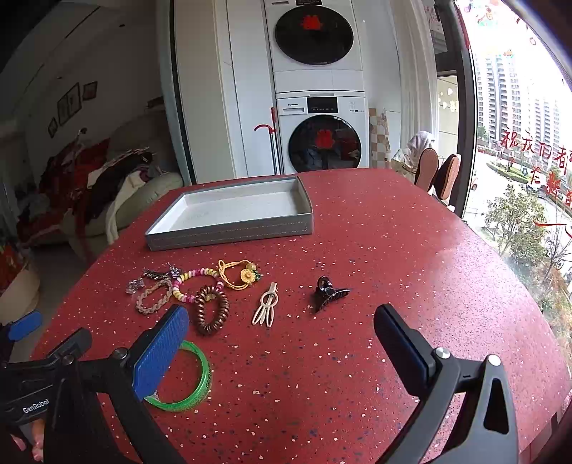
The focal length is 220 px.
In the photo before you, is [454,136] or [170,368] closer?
[170,368]

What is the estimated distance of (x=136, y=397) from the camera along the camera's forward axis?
4.2cm

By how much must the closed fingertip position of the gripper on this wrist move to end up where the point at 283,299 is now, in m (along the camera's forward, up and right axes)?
(0.107, -0.024, 0.003)

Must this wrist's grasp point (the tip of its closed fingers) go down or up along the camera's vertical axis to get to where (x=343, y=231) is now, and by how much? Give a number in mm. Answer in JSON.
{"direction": "up", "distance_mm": 56}

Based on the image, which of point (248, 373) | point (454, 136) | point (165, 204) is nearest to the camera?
point (248, 373)

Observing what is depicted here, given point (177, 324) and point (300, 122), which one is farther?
point (300, 122)

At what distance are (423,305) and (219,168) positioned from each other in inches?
48.73

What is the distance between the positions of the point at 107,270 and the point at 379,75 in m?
1.82

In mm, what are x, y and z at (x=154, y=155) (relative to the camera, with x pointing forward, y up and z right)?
(1293, 629, -890)

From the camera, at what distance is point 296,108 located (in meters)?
1.21

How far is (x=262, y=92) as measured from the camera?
118.7 centimetres

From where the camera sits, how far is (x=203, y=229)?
329mm

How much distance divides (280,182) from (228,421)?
47.1 cm

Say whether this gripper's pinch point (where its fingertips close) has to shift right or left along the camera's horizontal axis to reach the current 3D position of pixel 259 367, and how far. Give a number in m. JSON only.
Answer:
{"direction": "left", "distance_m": 0.019}

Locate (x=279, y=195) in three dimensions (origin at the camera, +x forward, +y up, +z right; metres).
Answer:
(0.493, 0.110, -0.002)

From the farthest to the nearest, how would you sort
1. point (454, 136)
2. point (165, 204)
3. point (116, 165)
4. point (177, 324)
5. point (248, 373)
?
1. point (454, 136)
2. point (116, 165)
3. point (165, 204)
4. point (248, 373)
5. point (177, 324)

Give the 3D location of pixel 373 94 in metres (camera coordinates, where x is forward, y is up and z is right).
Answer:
(1.201, 1.076, 0.668)

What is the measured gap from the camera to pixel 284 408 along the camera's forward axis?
13.5 centimetres

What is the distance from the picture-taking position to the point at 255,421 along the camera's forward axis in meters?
0.13

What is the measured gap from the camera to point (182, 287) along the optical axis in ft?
0.87

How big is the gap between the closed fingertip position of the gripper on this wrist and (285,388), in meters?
0.08

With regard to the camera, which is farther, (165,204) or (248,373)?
(165,204)

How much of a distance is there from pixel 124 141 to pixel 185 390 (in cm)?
198.3

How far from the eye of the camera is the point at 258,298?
24.1 centimetres

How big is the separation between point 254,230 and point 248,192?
0.21 m

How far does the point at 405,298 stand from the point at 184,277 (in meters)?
0.28

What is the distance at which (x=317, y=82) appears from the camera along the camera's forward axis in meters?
1.09
